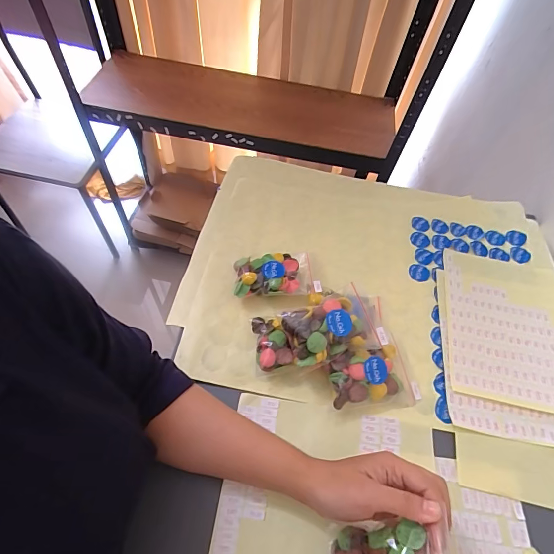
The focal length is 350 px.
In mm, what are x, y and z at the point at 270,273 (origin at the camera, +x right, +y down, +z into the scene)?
(-8, -4, 436)

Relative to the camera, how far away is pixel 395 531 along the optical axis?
0.857 feet

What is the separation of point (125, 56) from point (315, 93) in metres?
0.627

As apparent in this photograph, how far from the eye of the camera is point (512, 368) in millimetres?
415

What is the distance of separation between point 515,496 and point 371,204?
0.401m

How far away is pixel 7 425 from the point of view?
0.179 m

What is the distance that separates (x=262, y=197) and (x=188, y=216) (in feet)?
2.990

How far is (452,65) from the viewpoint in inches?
35.94

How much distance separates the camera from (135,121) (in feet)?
3.326

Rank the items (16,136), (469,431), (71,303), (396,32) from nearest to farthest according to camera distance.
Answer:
(71,303) < (469,431) < (396,32) < (16,136)

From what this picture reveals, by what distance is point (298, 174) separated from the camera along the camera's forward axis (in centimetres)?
58.8

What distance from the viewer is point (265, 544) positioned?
31.7cm

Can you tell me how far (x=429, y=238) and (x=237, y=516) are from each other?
17.10 inches

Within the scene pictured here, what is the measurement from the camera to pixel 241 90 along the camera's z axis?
3.530 feet

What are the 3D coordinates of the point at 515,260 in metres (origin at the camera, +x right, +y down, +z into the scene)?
(0.350, -0.024, 0.514)

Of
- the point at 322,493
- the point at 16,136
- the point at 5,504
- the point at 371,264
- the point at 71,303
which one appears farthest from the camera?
the point at 16,136

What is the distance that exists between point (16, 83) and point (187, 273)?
1.491m

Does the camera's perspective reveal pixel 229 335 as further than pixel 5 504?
Yes

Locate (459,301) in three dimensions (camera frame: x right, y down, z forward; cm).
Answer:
(24.1, 3.2, 46.3)

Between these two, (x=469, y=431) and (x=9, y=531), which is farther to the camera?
(x=469, y=431)

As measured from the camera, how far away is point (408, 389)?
0.394 m

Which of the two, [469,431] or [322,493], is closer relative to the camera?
[322,493]

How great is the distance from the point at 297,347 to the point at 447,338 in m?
0.198
